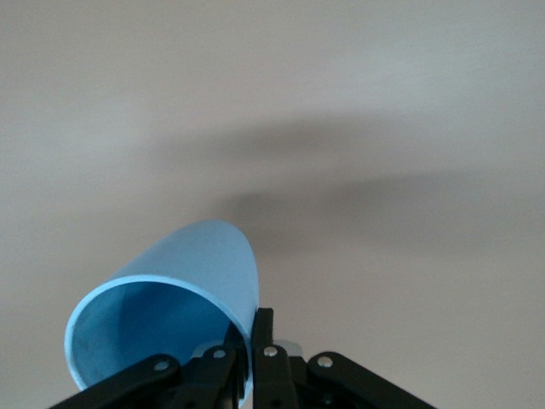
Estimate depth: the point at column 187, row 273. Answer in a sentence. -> The point at column 187, row 273 lies at roughly 13.0 centimetres from the camera.
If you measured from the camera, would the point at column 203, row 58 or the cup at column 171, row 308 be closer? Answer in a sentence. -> Comparing the point at column 203, row 58 with the cup at column 171, row 308, the nearer to the camera is the cup at column 171, row 308.
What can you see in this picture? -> My black gripper is holding a light blue cup, tilted so its opening shows, in front of a plain greyish surface with soft shadows.
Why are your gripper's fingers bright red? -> They aren't red; they're black.
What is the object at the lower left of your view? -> It is a light blue cup.
